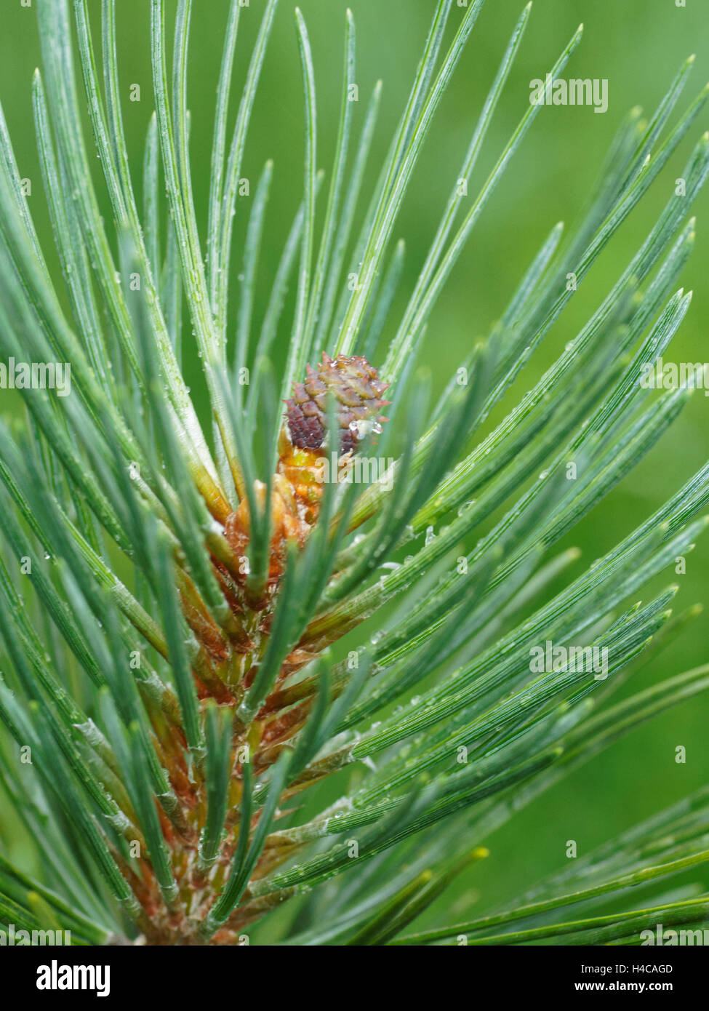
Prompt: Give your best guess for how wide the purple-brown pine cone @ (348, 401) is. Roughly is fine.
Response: It measures about 9 mm.

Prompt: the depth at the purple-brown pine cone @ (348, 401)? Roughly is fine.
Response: 134 mm from the camera.

